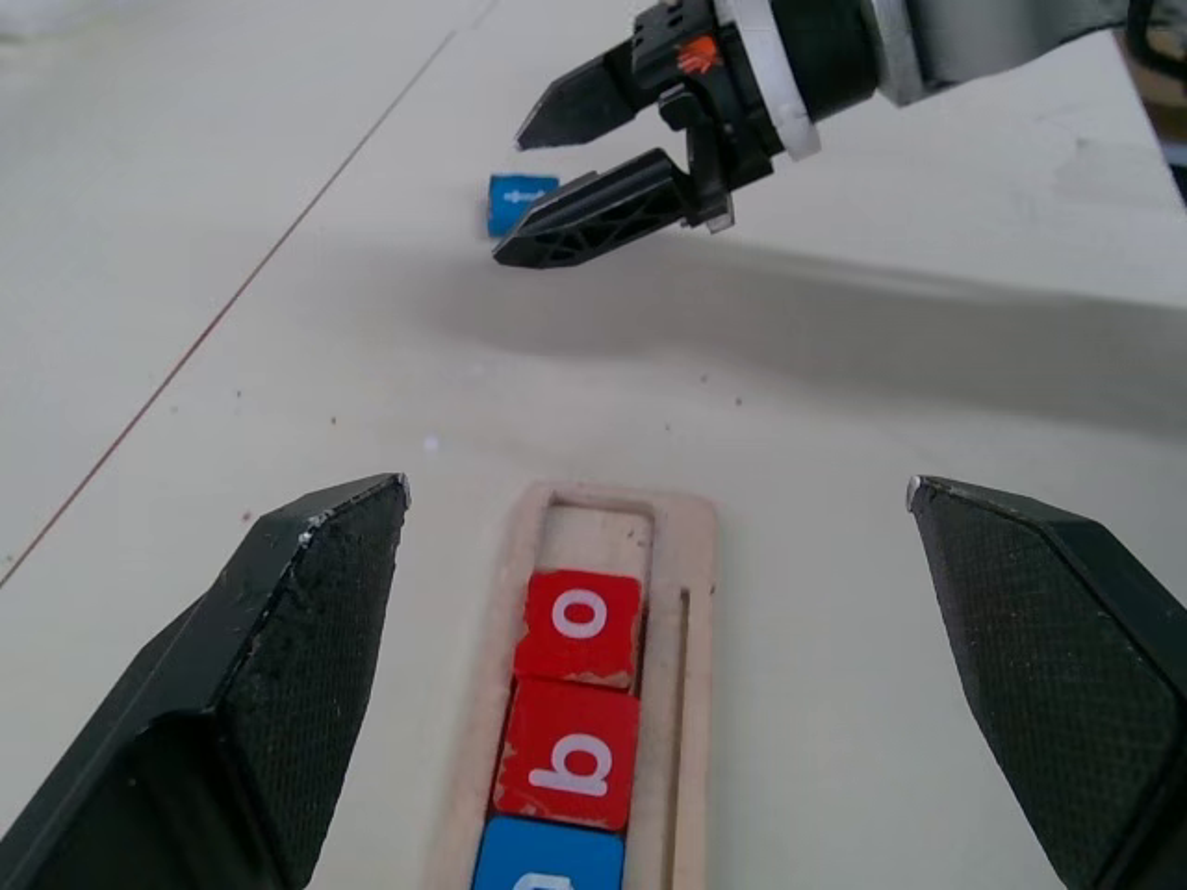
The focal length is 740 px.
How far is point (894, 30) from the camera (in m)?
0.200
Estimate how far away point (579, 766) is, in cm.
17.3
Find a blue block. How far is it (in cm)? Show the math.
Pixel: (525, 853)
Endpoints: (481, 853), (622, 853)
Size in the image = 622 - 481 = 141 px
Real size ≈ 3.2 cm
Distance from the camera = focal length × real size / size in the image = 740 × 3.2 / 141 = 16.8 cm
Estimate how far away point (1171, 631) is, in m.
0.062
